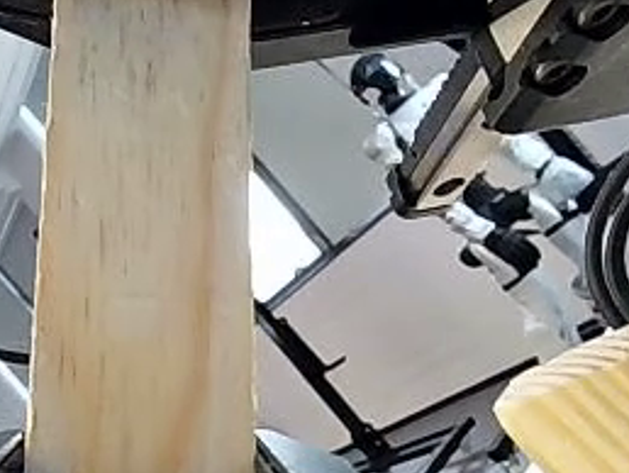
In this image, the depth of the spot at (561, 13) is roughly 14 centimeters.
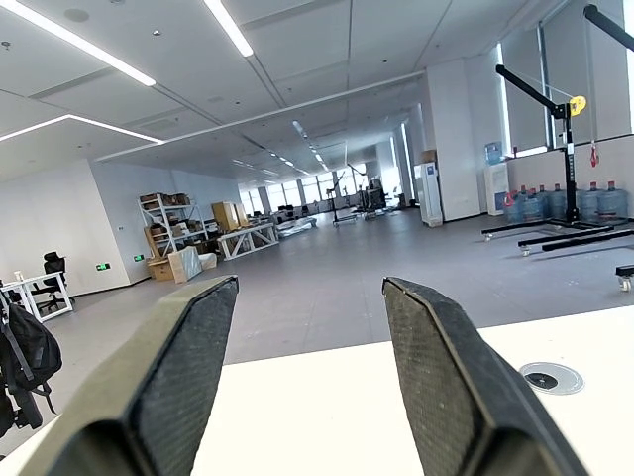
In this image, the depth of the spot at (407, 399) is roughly 7 centimeters.
